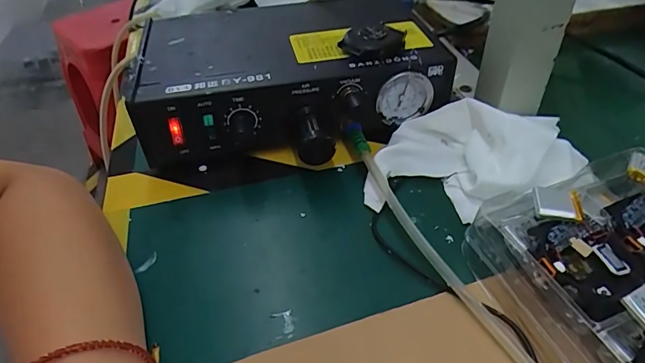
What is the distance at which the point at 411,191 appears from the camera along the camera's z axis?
310 mm

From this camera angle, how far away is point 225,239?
284 millimetres

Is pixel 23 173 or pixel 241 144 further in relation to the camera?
pixel 241 144

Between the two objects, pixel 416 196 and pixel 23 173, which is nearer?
pixel 23 173

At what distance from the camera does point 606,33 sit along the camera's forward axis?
1.664 feet

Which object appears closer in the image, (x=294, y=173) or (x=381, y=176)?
(x=381, y=176)

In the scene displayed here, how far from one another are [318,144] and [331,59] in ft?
0.258

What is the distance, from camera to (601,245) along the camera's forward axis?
0.754 ft

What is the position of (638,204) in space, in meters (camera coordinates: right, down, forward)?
(0.180, 0.013, 0.247)

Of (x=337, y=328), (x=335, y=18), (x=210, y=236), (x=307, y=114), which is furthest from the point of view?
(x=335, y=18)

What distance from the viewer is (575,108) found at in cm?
61.0

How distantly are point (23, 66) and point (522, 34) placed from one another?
80.31 inches

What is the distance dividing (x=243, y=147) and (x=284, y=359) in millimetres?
166

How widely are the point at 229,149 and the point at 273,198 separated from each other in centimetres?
5.6

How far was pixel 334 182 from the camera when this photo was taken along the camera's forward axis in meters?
0.322

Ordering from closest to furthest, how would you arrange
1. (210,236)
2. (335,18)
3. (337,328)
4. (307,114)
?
(337,328) → (210,236) → (307,114) → (335,18)

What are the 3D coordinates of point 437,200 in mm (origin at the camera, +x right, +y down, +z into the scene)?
(79, 13, 298)

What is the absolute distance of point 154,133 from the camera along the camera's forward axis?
11.61 inches

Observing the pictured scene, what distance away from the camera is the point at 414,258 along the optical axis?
26.4 cm

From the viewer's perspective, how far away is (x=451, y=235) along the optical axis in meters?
0.280

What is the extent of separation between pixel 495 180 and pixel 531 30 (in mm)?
114

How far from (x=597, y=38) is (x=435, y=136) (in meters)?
0.318

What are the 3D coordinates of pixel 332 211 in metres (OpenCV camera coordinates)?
(0.007, 0.021, 0.295)
